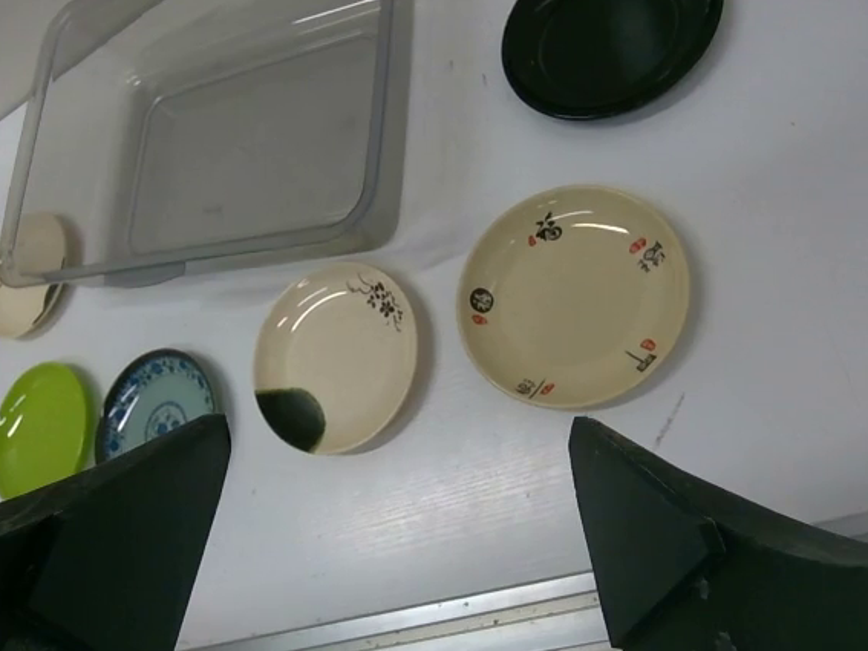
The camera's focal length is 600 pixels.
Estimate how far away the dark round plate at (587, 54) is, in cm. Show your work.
True size ≈ 14.0 cm
Edge pixels: (502, 55), (701, 55)
Size in pixels = 701 - 502 = 199 px
Distance from the camera = focal length · true size / size in pixels = 600 · 14.0 / 199 = 42.2 cm
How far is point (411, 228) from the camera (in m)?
0.475
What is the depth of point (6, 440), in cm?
63.1
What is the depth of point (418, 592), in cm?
41.2
